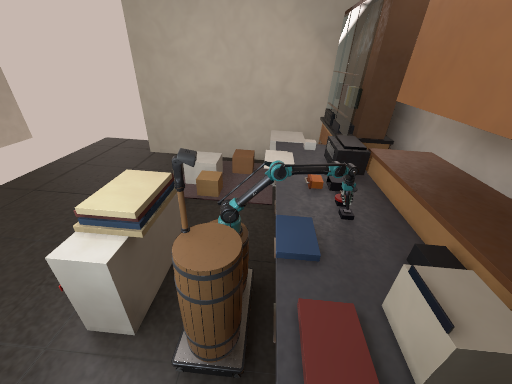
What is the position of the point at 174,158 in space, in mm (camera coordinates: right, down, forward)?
(-372, -153, 1036)

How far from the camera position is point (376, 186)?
2149 mm

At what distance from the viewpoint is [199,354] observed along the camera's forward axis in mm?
1426

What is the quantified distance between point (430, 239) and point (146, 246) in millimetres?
2011

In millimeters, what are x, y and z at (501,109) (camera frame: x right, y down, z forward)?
(1197, -402, 1106)

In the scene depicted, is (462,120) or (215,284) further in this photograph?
(462,120)

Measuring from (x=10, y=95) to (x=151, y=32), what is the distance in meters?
3.70

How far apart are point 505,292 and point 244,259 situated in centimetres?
136.0

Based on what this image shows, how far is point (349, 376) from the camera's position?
0.79 metres

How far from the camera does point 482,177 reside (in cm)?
207.1

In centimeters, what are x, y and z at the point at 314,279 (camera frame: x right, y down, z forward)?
(30.8, 46.0, 119.4)

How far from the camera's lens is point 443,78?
1500mm

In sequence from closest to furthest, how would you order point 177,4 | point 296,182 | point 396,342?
point 396,342, point 296,182, point 177,4

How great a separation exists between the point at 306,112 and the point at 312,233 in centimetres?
346.3

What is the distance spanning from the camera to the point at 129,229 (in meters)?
1.54

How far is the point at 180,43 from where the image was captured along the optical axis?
3.93 metres

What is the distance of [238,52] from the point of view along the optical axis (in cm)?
393.2

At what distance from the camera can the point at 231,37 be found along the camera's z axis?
3.83 metres

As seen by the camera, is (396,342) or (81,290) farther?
(81,290)

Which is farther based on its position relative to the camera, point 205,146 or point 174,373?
point 205,146

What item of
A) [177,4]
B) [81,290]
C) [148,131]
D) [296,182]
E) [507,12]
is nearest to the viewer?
[507,12]

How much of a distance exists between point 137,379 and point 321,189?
1.95 metres

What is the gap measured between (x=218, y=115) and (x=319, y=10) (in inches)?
93.86
